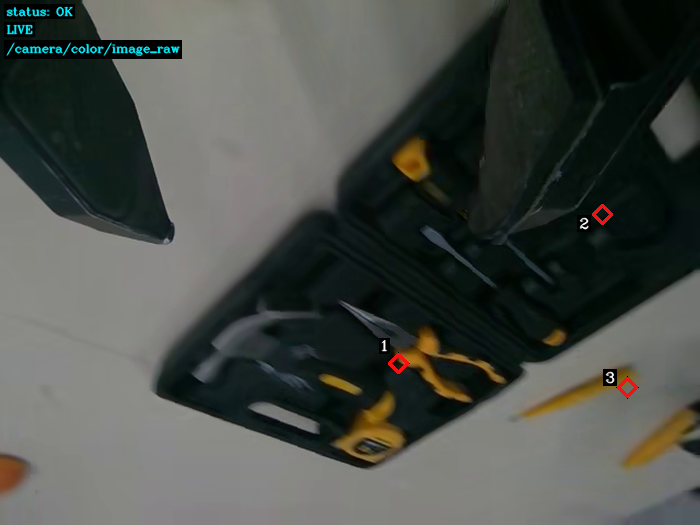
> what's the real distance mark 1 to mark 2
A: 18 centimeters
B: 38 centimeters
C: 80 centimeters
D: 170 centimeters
A
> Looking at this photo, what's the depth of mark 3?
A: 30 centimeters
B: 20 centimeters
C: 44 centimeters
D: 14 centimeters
C
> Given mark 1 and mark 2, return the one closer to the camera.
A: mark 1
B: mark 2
B
